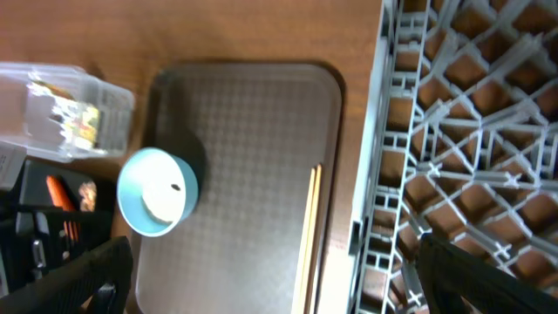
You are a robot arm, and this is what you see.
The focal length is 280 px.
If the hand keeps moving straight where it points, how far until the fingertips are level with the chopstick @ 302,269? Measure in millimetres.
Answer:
190 millimetres
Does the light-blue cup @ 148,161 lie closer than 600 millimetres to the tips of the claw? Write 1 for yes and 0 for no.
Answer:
1
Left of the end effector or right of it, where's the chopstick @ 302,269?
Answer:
right
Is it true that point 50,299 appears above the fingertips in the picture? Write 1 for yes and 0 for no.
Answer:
0
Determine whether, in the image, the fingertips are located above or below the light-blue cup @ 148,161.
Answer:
below
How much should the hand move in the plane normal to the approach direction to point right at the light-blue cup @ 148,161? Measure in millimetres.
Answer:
189 millimetres left and 108 millimetres down
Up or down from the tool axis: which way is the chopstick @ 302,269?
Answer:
down
